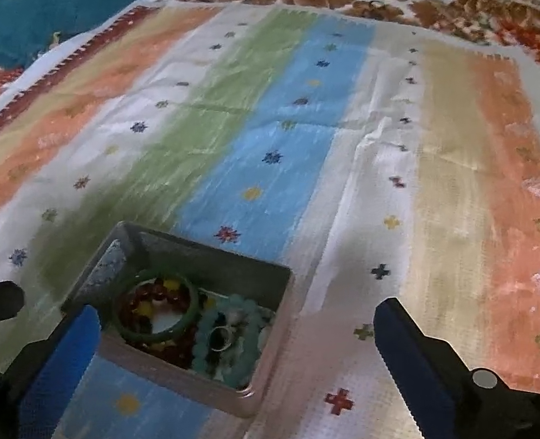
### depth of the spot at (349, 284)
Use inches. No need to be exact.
Approx. 12 in.

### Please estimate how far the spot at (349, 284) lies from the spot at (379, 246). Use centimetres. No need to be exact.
Approx. 5 cm.

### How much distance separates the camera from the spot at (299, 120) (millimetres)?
Approx. 441 mm.

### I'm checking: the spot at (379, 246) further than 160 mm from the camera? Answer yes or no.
Yes.

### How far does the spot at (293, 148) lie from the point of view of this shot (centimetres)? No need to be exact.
Approx. 41 cm.

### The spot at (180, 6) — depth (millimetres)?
Approx. 759 mm.

